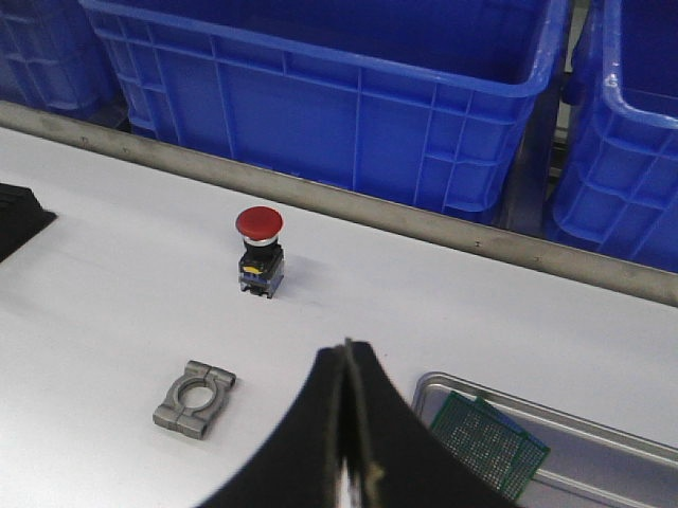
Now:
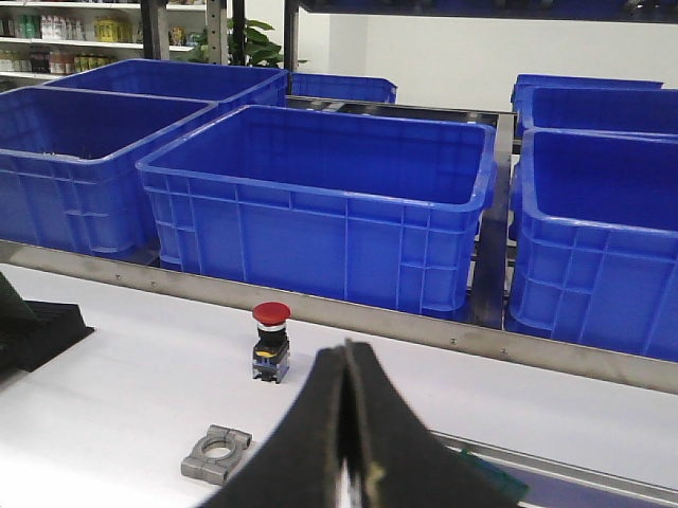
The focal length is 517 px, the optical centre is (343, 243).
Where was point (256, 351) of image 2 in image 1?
[243, 266]
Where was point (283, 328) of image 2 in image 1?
[274, 241]
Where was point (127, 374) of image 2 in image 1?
[96, 276]
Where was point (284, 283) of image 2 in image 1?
[279, 161]
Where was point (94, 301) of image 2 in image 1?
[58, 173]
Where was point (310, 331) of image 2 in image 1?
[309, 224]
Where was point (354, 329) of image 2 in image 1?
[362, 222]
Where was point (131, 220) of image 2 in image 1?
[89, 68]
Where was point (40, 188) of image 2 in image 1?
out of view
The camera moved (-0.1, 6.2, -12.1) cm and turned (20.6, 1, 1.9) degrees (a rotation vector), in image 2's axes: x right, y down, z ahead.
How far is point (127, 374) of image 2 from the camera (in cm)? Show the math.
Same point in image 1: (96, 276)
Lens distortion: small
Without the rotation = (96, 276) rotated by (-20.6, -1, -1.9) degrees = (64, 487)
Disparity in y = 487 - 374 = 113 px
Pixels from centre = 487 - 243 = 244 px
Depth = (focal length * move down - pixels from centre * move ahead) / disparity = (517 * 6.2 - 244 * (-12.1)) / 113 = (3205.4 - (-2952.4)) / 113 = 6157.8 / 113 = 54.5 cm
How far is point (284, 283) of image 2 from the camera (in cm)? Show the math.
Same point in image 1: (279, 161)
Lens distortion: small
Without the rotation = (279, 161) rotated by (-20.6, -1, -1.9) degrees = (270, 351)
Disparity in y = 351 - 283 = 68 px
Pixels from centre = 351 - 243 = 108 px
Depth = (focal length * move down - pixels from centre * move ahead) / disparity = (517 * 6.2 - 108 * (-12.1)) / 68 = (3205.4 - (-1306.8)) / 68 = 4512.2 / 68 = 66.4 cm
